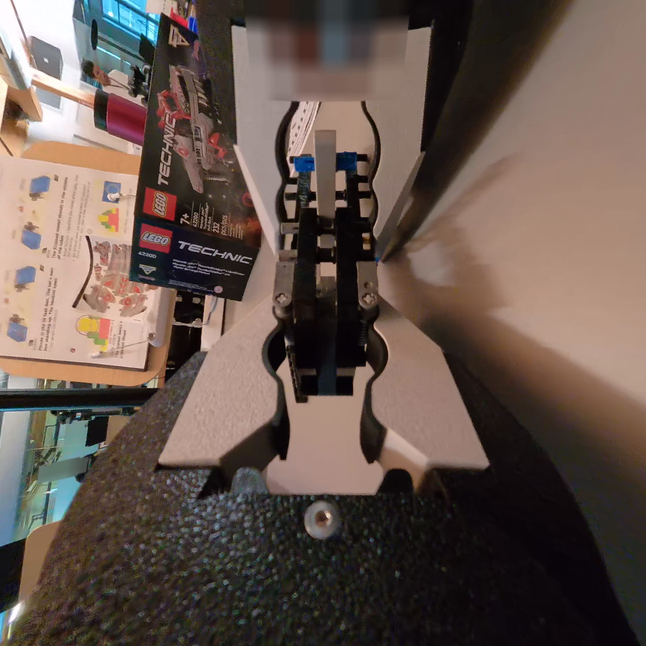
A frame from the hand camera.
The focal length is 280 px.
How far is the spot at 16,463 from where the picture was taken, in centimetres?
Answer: It's about 466.1 centimetres away.
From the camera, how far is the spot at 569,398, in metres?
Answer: Depth: 0.097 metres.
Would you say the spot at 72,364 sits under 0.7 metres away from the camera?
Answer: Yep
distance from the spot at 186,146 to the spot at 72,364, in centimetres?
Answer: It comes to 33.8 centimetres.
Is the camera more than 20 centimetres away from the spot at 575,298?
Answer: Nope
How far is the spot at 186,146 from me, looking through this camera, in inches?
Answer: Roughly 13.3 inches from the viewpoint.
